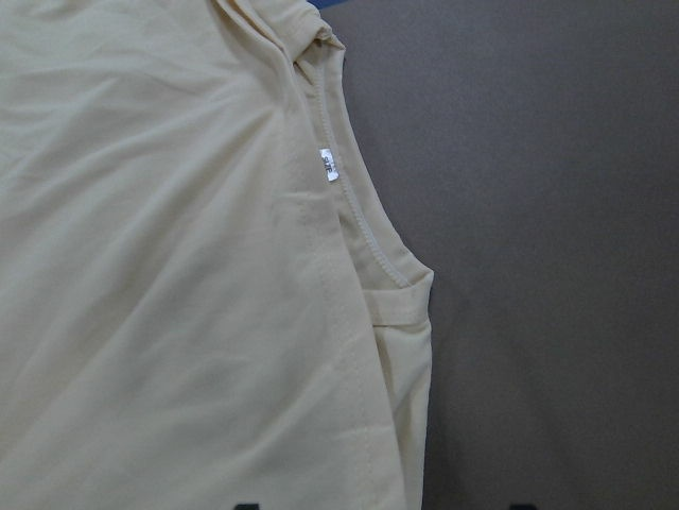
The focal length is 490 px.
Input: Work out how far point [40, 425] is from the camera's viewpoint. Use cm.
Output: 25.7 cm from the camera.
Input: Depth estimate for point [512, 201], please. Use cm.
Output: 27.5 cm or so.
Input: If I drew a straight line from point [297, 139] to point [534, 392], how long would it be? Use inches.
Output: roughly 7.5 in
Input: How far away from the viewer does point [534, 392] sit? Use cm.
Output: Roughly 25.6 cm.
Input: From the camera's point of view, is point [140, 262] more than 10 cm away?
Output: yes
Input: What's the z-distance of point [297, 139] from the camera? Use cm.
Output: About 28.9 cm from the camera.
